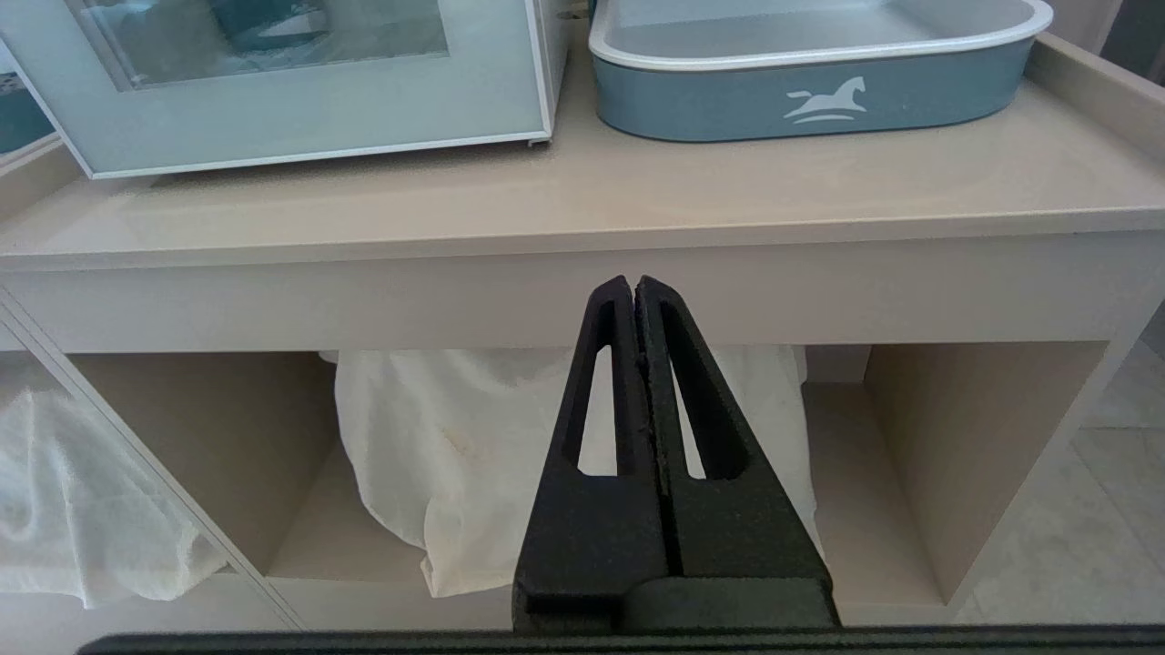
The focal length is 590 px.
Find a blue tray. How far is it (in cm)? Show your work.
Location: (819, 76)
Endpoints: (594, 71), (1024, 71)
Size in pixels = 1024 − 594 = 430 px
Real size ≈ 31.4 cm
Distance from the camera = focal length × real size / size in pixels = 590 × 31.4 / 430 = 43.1 cm
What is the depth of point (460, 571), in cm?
69.9
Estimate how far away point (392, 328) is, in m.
0.441
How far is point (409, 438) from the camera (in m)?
0.665
